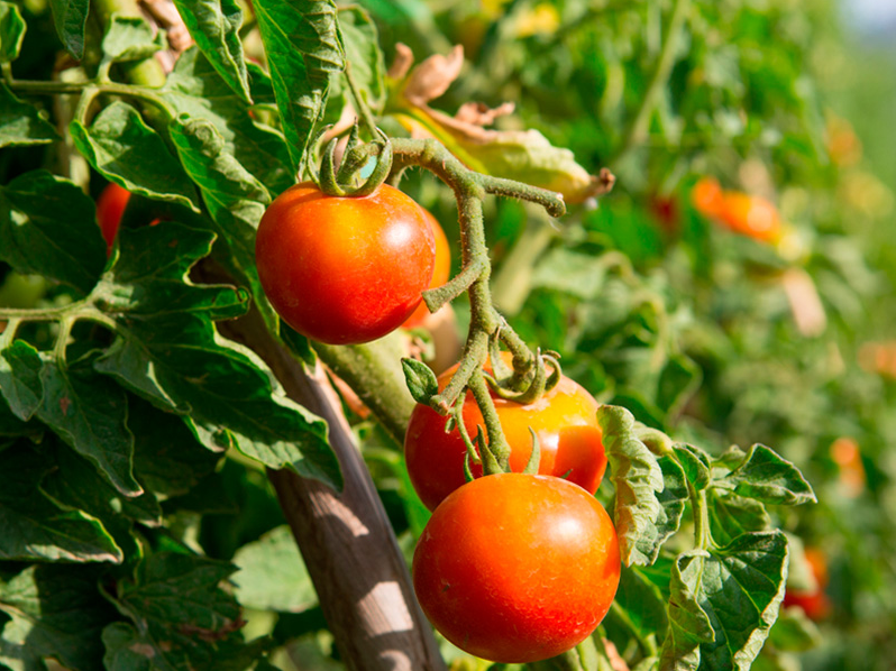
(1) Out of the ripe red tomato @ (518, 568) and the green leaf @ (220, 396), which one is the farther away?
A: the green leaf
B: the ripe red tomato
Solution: A: the green leaf
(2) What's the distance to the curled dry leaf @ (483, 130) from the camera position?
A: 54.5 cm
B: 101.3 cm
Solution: A: 54.5 cm
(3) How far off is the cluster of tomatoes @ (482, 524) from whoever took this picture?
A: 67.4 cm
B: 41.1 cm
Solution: B: 41.1 cm
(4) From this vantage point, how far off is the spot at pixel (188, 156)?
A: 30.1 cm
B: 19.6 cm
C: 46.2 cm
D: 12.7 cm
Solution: C: 46.2 cm
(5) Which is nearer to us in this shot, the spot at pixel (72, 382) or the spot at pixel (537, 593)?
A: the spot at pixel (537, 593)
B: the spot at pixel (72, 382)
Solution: A: the spot at pixel (537, 593)
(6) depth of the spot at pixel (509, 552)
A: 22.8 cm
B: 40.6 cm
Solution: B: 40.6 cm
